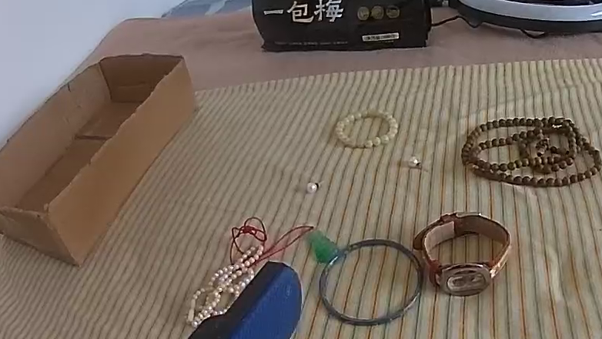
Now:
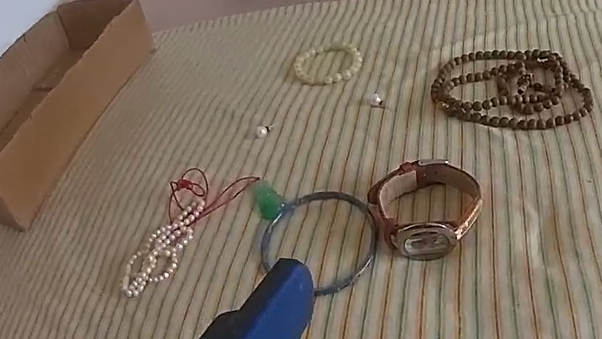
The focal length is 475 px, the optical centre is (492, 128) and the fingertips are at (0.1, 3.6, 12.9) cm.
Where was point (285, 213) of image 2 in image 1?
[339, 257]
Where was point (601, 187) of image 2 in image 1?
out of view
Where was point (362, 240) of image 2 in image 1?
[409, 280]
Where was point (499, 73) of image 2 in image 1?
[520, 139]
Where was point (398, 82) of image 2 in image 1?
[432, 146]
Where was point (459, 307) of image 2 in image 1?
[494, 333]
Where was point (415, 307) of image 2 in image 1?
[457, 333]
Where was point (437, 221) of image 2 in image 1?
[474, 262]
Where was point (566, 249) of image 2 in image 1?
[582, 285]
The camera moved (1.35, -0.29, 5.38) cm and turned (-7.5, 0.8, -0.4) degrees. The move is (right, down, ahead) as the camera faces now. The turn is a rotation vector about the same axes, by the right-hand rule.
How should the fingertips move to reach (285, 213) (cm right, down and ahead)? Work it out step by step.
In image 1: (339, 257)
Lens distortion: too large to triangulate
Estimated depth: about 26.7 cm
Right of the camera: about -12.7 cm
Down from the camera: about 5.2 cm
Offset = (right, down, depth) - fingertips = (-12.7, 5.2, 26.7) - (0.1, 3.6, 12.9) = (-12.8, 1.6, 13.8) cm
Would closing now pinch that exact spot? no
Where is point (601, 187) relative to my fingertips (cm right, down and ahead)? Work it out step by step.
In image 1: out of view, so can't triangulate
Estimated depth: about 28.9 cm
Right of the camera: about 6.8 cm
Down from the camera: about 3.7 cm
Offset = (right, down, depth) - fingertips = (6.8, 3.7, 28.9) - (0.1, 3.6, 12.9) = (6.7, 0.1, 16.0) cm
Would closing now pinch that exact spot? no
